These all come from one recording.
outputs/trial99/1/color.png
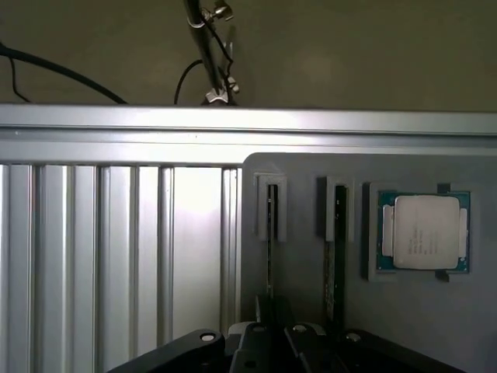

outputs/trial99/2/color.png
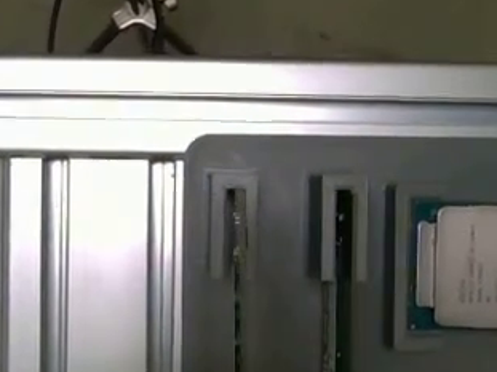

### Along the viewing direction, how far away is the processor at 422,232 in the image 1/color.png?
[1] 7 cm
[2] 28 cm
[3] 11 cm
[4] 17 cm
[4] 17 cm

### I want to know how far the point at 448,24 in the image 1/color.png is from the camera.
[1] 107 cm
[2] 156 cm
[1] 107 cm

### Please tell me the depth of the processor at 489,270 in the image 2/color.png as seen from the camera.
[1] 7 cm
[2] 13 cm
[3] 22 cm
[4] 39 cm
[3] 22 cm

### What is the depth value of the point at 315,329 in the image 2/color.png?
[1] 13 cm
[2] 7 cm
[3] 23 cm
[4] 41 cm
[3] 23 cm

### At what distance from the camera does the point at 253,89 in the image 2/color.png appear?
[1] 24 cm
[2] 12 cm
[1] 24 cm

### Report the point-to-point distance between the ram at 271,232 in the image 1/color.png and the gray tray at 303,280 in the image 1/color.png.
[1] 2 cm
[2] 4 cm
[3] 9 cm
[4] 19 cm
[2] 4 cm

